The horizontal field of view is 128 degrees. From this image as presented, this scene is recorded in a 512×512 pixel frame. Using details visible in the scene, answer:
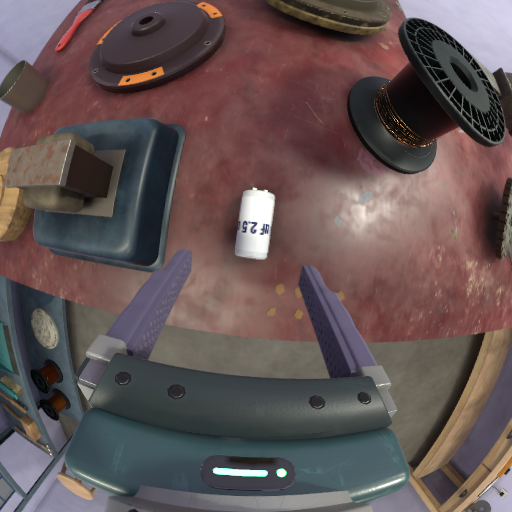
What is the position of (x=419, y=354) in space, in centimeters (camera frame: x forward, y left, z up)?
(111.6, -104.5, -63.0)

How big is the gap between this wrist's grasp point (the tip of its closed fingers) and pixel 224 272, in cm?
8.7

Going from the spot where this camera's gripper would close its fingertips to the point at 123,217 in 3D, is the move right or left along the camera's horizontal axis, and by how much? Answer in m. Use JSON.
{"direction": "left", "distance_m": 0.118}

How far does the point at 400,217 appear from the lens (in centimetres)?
26.0

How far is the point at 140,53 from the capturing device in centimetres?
19.1

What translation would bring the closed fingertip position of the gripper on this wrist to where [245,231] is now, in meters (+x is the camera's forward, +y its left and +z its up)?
(0.051, 0.003, 0.032)

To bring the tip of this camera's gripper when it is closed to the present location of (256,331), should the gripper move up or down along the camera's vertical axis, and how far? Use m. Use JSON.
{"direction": "down", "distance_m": 0.079}

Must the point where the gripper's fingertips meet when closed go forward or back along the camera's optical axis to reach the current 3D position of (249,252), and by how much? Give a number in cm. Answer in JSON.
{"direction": "forward", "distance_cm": 5.0}

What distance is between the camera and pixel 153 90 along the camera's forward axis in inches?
9.04

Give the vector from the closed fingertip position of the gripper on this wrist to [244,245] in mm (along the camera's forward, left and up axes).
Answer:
(51, 4, 19)

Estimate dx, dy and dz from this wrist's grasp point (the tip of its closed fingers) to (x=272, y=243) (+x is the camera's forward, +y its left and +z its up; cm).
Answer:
(8.4, -2.5, 2.3)

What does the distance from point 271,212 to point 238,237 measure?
0.041 metres

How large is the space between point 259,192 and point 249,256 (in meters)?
0.062

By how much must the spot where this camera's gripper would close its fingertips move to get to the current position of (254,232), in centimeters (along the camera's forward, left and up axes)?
(4.9, -0.6, 3.1)

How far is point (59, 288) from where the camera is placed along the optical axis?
237 millimetres

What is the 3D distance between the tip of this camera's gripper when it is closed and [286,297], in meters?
0.105

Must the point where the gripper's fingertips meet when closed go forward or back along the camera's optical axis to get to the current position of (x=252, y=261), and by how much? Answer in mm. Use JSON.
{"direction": "forward", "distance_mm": 84}

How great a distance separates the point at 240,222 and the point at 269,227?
29 millimetres

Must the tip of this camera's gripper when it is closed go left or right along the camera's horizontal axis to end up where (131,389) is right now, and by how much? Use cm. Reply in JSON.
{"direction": "left", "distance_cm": 2.5}

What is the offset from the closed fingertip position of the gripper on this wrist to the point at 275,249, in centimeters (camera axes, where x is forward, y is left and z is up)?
(8.4, -2.8, 1.6)
